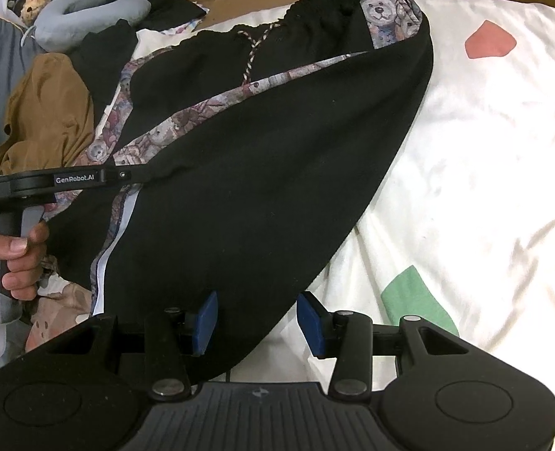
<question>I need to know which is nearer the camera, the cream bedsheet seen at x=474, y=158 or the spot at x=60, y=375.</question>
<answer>the spot at x=60, y=375</answer>
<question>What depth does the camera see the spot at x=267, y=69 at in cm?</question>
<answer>29.6 cm</answer>
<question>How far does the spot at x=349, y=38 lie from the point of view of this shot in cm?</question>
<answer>23.7 cm</answer>
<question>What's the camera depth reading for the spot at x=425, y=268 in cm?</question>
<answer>19.0 cm</answer>
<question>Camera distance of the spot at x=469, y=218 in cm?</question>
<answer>18.9 cm</answer>
